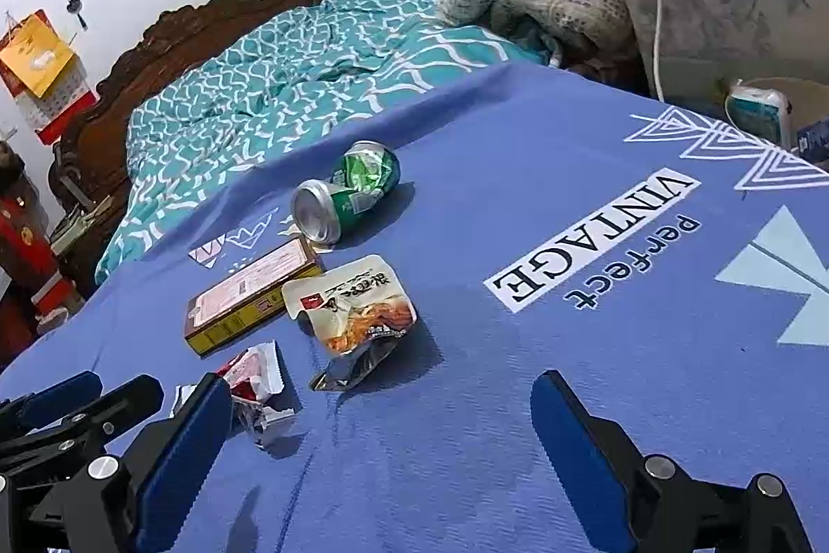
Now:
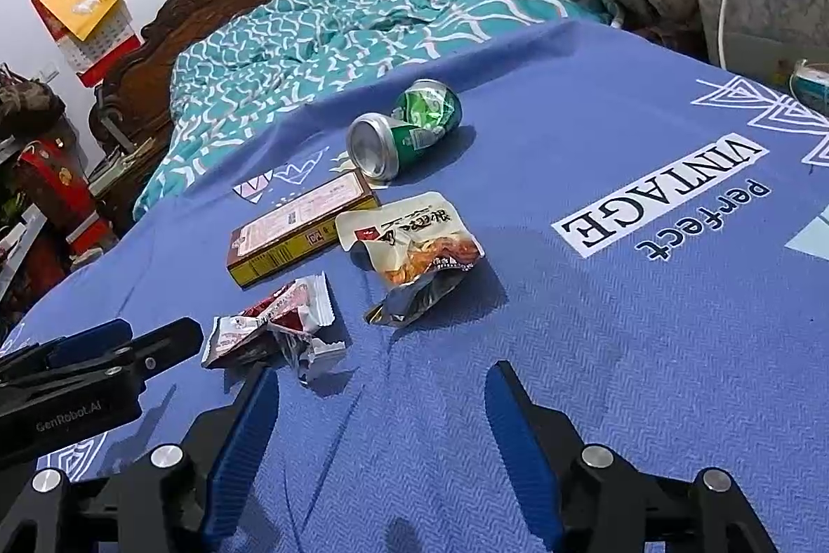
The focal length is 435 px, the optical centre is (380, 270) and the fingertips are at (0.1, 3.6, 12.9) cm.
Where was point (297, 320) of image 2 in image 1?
[250, 390]
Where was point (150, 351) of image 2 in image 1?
[107, 415]
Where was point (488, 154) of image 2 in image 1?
[429, 210]
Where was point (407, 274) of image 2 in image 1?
[348, 340]
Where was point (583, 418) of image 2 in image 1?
[517, 467]
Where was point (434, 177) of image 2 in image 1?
[376, 238]
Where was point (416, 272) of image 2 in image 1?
[355, 339]
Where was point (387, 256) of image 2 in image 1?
[330, 323]
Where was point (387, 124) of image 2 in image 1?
[327, 190]
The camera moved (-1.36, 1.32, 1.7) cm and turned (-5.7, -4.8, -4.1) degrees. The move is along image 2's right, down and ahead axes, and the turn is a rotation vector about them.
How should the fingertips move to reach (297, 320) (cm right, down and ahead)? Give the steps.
Match in image 1: (250, 390)
Lens distortion: too large to triangulate
Depth by eye: about 23.0 cm
Right of the camera = (x - centre x) * depth / focal length = (297 - 380) * 23.0 / 435 = -4.4 cm
Down from the camera = (y - centre y) * depth / focal length = (320 - 270) * 23.0 / 435 = 2.6 cm
From the fingertips = (right, down, depth) - fingertips = (-4.4, 2.6, 23.0) - (0.1, 3.6, 12.9) = (-4.5, -1.0, 10.1) cm
Is that point where the fingertips would close? no
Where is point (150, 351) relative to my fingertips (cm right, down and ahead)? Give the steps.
Match in image 1: (107, 415)
Lens distortion: too large to triangulate
Depth by eye: about 16.7 cm
Right of the camera: about -10.0 cm
Down from the camera: about 3.5 cm
From the fingertips = (right, down, depth) - fingertips = (-10.0, 3.5, 16.7) - (0.1, 3.6, 12.9) = (-10.1, -0.1, 3.8) cm
Is that point where the fingertips would close? no
